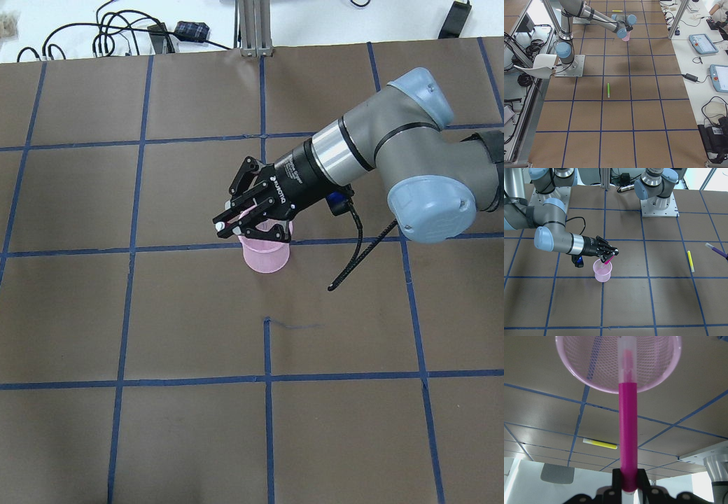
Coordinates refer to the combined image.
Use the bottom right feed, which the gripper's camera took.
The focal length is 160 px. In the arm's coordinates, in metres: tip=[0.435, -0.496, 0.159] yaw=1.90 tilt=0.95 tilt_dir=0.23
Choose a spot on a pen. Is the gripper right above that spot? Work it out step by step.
Pen: pixel (628, 434)
Going straight down, the gripper lands at: (638, 360)
Offset right in the picture ~ -0.004 m
Offset up in the picture ~ 0.046 m, ignoring height (the point only appears below the landing spot because of the viewpoint)
Picture right, in the arm's axes = (cos(yaw), sin(yaw)) = (cos(1.90), sin(1.90)) = (-0.323, 0.946)
Picture up, in the arm's axes = (-sin(yaw), cos(yaw)) = (-0.946, -0.323)
Move = offset right * picture right + offset up * picture up = -0.004 * (-0.323, 0.946) + 0.046 * (-0.946, -0.323) = (-0.042, -0.019) m
Target = tip + move = (0.435, -0.496) + (-0.042, -0.019) = (0.393, -0.515) m
Distance to move = sqrt((-0.042)**2 + (-0.019)**2) = 0.046 m
Lined up (within 0.02 m)? 0.046 >= 0.02, so no
